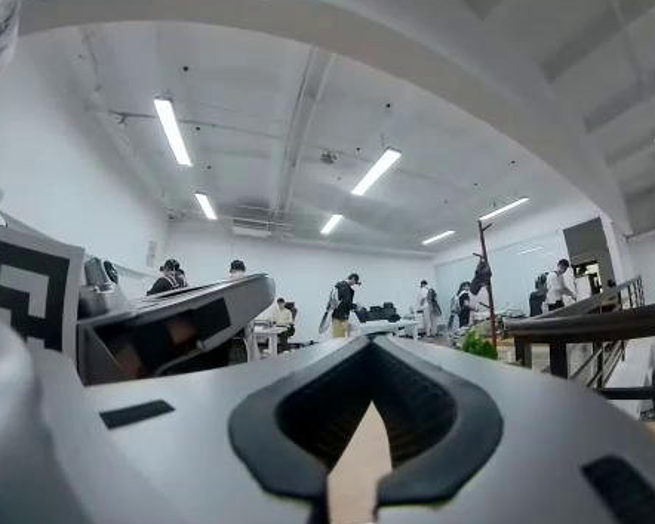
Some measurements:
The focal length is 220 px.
Looking through the camera, point (314, 125) is about 9 feet away.
The distance from the camera to point (365, 273) comes out to 20 feet.
The vector from point (190, 191) to point (308, 182) has a length of 9 feet.
Measured point to point, point (365, 273) and point (314, 125) are 14 feet apart.
Relative to the camera, point (340, 141) sits at a depth of 10 feet.
